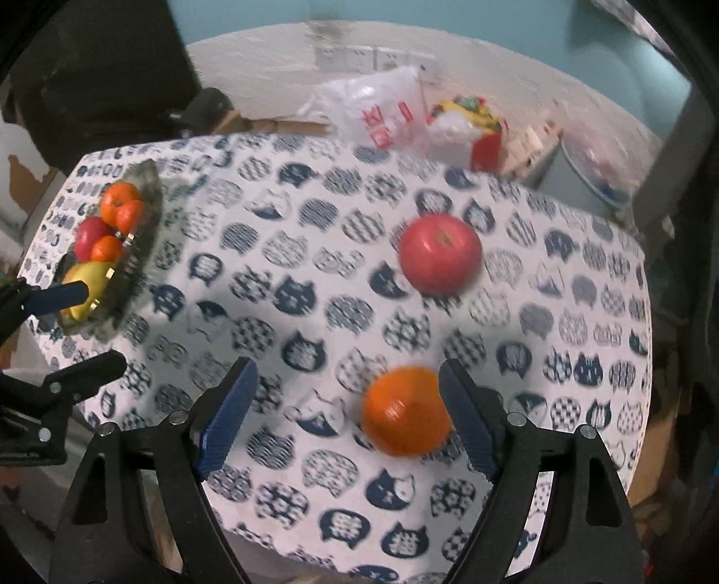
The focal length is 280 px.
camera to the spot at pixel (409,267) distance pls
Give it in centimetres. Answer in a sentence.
The range from the camera to the spot at pixel (409,267) is 21.3 cm.
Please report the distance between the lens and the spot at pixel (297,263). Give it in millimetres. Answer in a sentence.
Seen from the camera, the spot at pixel (297,263) lies at a depth of 257 mm.
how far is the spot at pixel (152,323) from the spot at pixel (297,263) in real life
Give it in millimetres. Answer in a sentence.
The estimated distance from the spot at pixel (152,323) to the spot at pixel (297,263) is 161 mm.
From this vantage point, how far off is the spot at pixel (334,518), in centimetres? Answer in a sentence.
The spot at pixel (334,518) lies at roughly 15.9 cm from the camera.
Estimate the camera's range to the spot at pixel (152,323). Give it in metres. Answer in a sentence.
Measured from the camera, the spot at pixel (152,323) is 0.224 m away.
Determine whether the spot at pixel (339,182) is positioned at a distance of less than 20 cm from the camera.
No.
